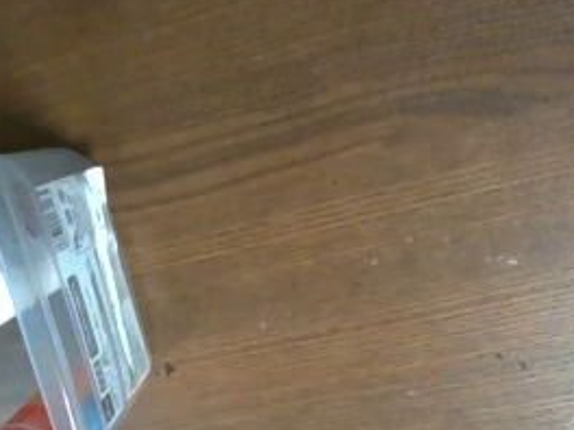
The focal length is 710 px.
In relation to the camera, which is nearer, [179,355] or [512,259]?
[512,259]

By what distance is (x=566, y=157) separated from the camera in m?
0.278

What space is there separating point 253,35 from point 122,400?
15.3 centimetres

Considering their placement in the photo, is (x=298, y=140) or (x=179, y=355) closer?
(x=298, y=140)

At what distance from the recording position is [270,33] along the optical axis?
0.930 ft

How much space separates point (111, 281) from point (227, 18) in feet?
0.380

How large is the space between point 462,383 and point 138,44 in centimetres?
19.7

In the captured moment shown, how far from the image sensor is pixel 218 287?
307 millimetres

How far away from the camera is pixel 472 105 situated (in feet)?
0.915

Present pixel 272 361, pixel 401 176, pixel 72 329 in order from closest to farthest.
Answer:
pixel 72 329 → pixel 401 176 → pixel 272 361

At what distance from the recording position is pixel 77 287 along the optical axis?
247 millimetres

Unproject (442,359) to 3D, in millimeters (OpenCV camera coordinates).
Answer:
(67, 62, 301)

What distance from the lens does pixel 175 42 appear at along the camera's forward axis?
28.9 centimetres

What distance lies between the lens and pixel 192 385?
0.318 meters

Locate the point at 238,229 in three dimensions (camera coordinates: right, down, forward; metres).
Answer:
(-0.021, 0.006, 0.301)

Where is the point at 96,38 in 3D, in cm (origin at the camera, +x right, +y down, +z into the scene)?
(-7.8, -7.3, 29.3)

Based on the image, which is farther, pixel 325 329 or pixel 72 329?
pixel 325 329

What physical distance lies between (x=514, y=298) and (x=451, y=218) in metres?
0.043

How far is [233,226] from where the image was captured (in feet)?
0.987

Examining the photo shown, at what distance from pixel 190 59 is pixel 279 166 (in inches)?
2.22

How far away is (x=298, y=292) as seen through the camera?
30.3cm

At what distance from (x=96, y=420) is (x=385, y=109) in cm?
16.0

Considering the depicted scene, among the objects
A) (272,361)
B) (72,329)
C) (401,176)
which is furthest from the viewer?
(272,361)
